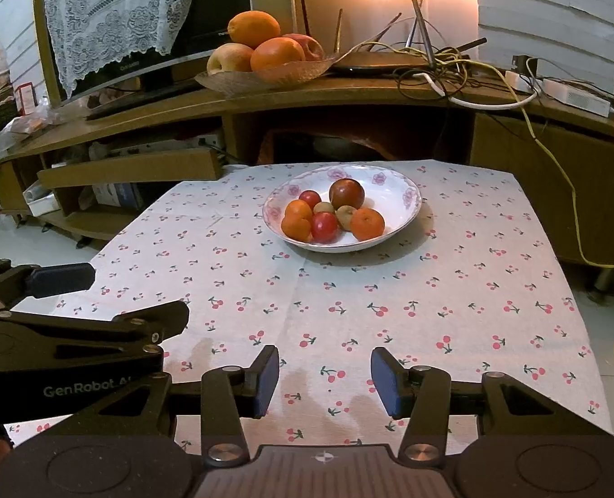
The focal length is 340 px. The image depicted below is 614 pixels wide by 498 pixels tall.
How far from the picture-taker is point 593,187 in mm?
392

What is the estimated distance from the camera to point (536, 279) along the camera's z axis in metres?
0.272

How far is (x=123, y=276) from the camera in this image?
36.8 centimetres

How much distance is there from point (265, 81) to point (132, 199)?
0.537m

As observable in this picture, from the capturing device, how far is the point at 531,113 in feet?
1.279

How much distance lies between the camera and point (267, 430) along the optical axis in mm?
205

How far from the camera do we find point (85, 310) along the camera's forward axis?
32.1 centimetres

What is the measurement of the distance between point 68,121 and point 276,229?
3.666 feet

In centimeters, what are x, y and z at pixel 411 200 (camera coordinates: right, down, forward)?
(11.8, -5.6, 36.4)

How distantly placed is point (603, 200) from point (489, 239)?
0.309 meters

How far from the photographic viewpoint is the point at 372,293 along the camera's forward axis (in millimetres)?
299

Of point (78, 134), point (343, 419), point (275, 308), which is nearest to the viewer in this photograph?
point (343, 419)

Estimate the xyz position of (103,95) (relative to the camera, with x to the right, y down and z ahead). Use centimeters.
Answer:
(-75.2, -57.5, 97.2)

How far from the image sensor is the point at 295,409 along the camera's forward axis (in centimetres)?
21.7

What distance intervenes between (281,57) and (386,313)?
38.8cm

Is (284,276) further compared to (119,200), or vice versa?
(119,200)

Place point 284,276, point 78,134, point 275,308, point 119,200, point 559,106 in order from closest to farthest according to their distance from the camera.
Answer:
point 275,308, point 284,276, point 559,106, point 78,134, point 119,200

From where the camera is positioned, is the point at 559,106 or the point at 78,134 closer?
the point at 559,106

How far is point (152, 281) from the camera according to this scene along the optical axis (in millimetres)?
353

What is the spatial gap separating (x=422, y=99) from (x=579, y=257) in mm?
402

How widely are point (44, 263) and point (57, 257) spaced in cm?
6.5

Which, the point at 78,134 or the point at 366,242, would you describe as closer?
the point at 366,242

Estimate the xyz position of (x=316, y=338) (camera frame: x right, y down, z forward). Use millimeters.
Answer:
(7, 73, 267)
